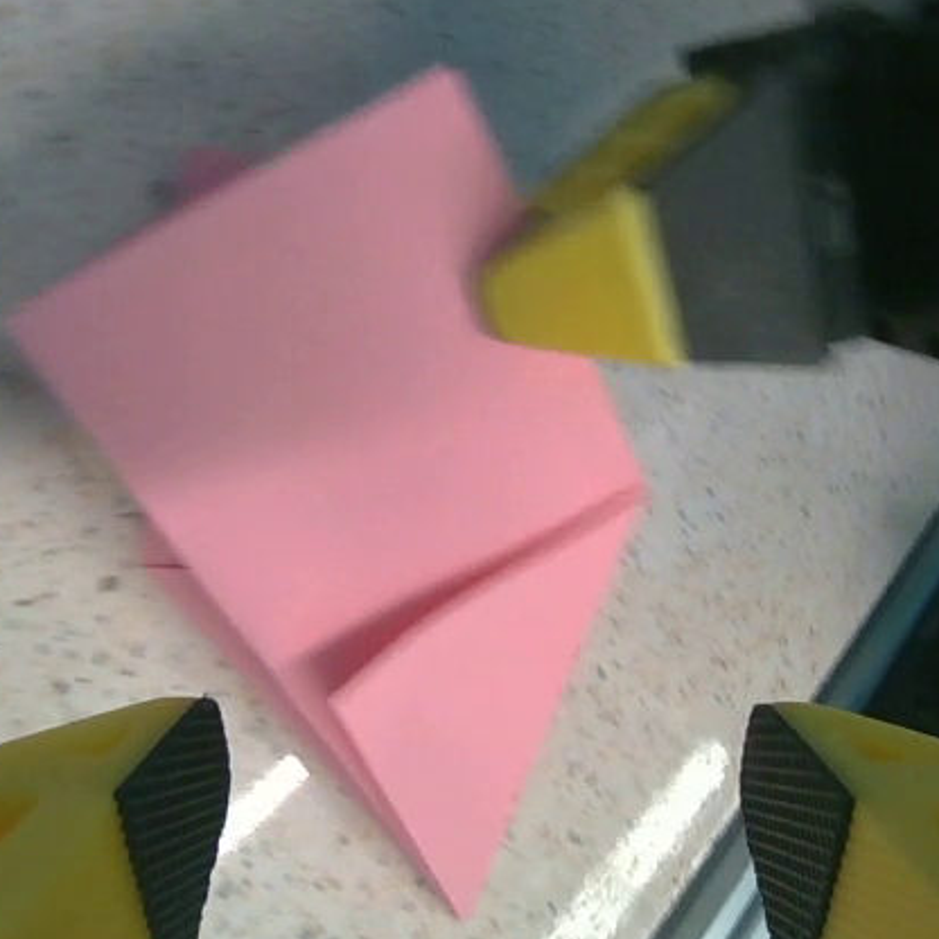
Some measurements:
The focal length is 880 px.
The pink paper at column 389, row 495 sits 9.3cm from the gripper's fingertips.
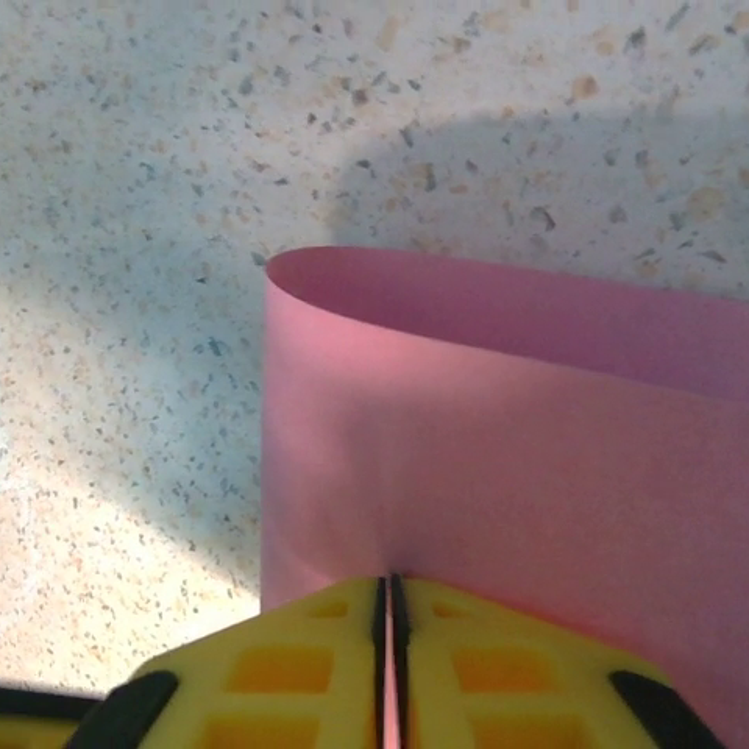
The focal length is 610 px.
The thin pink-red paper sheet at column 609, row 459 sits 4.4cm from the gripper's fingertips.
